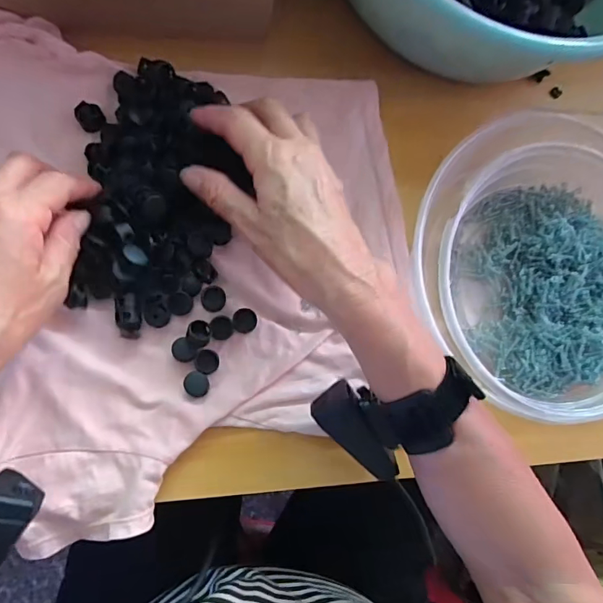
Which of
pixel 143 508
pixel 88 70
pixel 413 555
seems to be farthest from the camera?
pixel 413 555

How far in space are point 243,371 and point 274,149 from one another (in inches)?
5.77

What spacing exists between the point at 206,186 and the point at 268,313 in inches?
3.83

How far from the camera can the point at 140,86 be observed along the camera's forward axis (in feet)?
1.10

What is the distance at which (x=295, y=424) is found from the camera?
328 millimetres

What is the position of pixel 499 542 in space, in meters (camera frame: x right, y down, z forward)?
(0.114, 0.139, 0.258)

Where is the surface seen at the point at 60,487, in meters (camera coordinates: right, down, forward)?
(-0.160, 0.123, 0.288)

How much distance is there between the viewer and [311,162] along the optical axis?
286 millimetres

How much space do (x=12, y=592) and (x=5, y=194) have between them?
77.9 cm

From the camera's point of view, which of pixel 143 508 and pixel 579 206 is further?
pixel 579 206

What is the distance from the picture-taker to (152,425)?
30.7 cm

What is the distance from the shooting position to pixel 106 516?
293mm

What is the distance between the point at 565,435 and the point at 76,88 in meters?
0.56

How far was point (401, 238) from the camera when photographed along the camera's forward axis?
1.260 ft

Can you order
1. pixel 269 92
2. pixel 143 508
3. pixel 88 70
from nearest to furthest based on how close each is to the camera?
pixel 143 508
pixel 88 70
pixel 269 92

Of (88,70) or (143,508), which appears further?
(88,70)

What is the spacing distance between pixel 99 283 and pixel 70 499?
14.6cm

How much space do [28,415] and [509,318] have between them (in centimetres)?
36.2

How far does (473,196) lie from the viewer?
1.243 feet

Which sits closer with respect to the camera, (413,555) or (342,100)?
(342,100)

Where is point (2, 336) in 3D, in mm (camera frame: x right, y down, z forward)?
(-147, 18, 223)

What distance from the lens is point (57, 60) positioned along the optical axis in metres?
0.33

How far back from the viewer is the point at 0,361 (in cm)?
22.4
